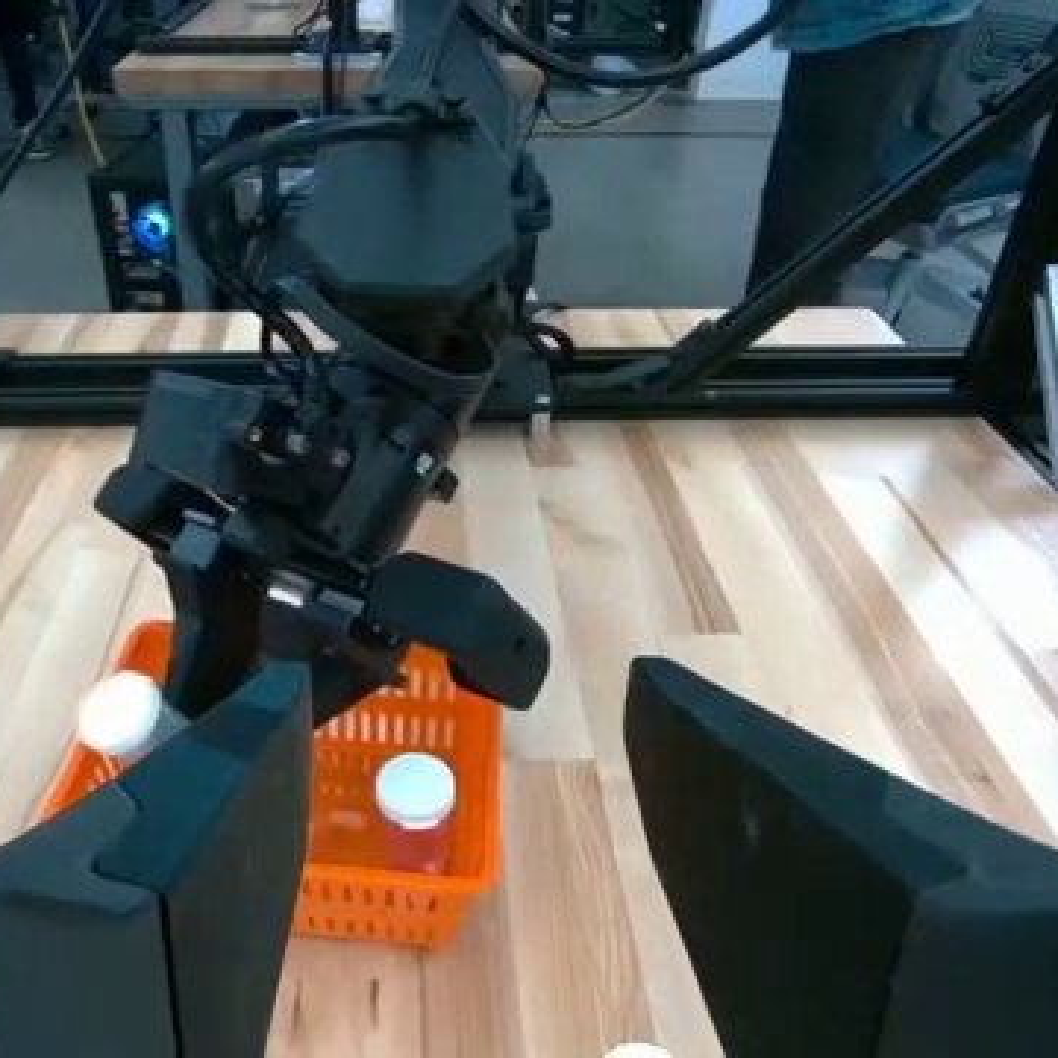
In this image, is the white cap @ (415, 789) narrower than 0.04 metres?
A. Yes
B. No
A. Yes
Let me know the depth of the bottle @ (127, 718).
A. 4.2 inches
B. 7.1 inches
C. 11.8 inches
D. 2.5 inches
C. 11.8 inches
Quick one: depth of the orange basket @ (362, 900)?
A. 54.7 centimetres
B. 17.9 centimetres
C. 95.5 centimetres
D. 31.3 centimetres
D. 31.3 centimetres
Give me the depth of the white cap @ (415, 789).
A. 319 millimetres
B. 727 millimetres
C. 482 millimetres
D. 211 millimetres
A. 319 millimetres
